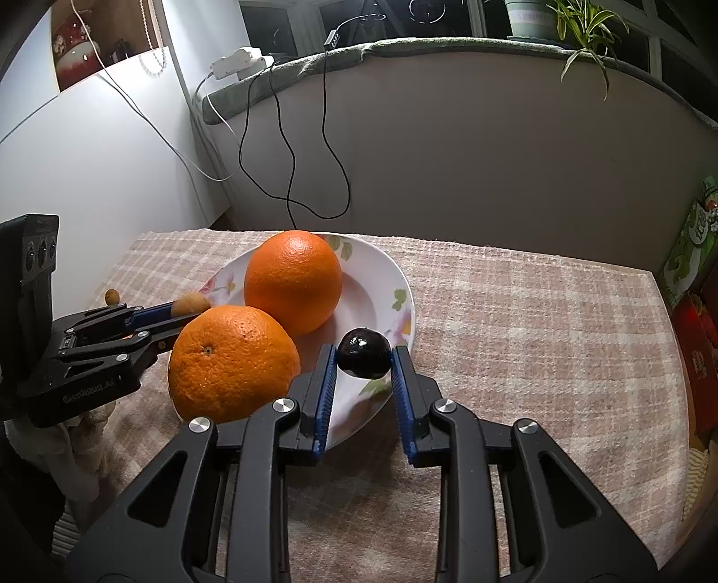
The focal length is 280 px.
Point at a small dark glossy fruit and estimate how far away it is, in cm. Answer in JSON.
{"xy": [365, 351], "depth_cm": 11.2}
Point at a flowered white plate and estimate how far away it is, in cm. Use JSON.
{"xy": [375, 300], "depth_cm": 18.2}
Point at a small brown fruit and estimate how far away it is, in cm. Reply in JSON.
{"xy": [193, 302], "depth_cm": 16.1}
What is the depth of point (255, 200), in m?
0.66
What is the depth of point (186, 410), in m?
0.10
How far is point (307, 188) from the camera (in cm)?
58.1
